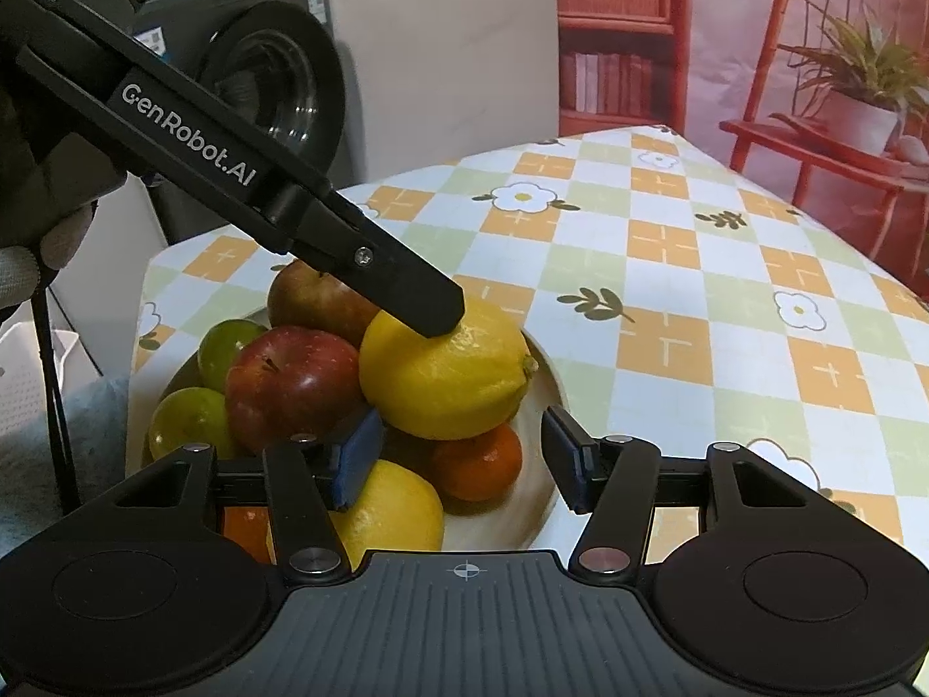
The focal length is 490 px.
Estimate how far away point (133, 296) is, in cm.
81.5
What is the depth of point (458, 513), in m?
0.18
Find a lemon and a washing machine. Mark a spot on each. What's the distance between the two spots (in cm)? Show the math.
Lemon: pixel (463, 383), depth ~ 14.5 cm
Washing machine: pixel (239, 17), depth ~ 78.4 cm
Difference in the image plane ~ 73.4 cm
Depth difference = 78.4 - 14.5 = 63.9 cm
Distance = sqrt(difference in the image plane**2 + depth difference**2) = sqrt(73.4**2 + 63.9**2) = 97.3 cm
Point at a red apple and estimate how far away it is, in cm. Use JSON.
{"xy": [294, 380], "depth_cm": 16.8}
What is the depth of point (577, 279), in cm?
30.9
